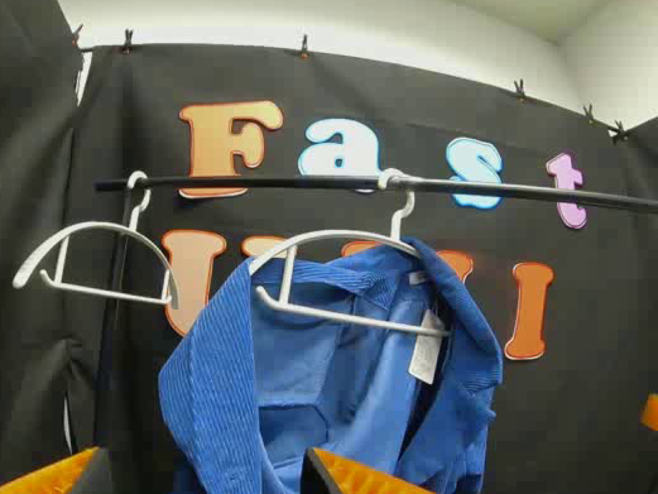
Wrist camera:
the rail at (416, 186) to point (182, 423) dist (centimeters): 36
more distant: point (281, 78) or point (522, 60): point (522, 60)
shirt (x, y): (289, 436)
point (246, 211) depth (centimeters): 94
